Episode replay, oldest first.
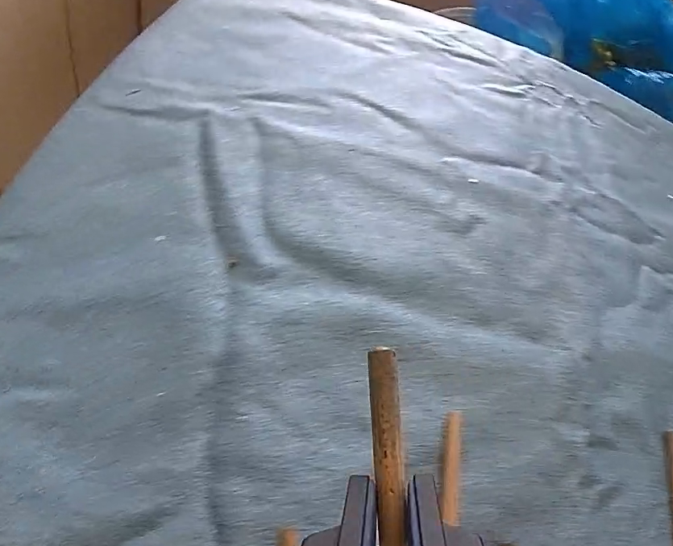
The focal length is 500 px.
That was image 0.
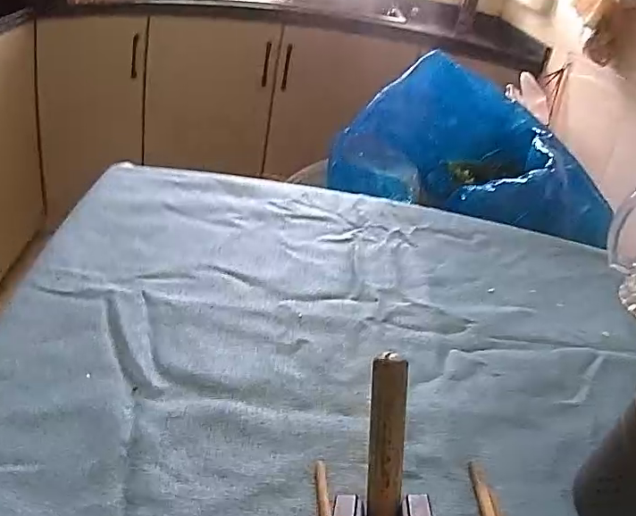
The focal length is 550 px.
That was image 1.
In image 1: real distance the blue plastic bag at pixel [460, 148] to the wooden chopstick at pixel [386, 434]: 83 cm
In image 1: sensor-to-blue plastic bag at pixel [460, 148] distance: 88 cm
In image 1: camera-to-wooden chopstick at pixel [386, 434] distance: 11 cm
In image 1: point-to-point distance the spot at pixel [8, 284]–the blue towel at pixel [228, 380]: 142 cm
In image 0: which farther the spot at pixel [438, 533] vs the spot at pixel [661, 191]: the spot at pixel [661, 191]
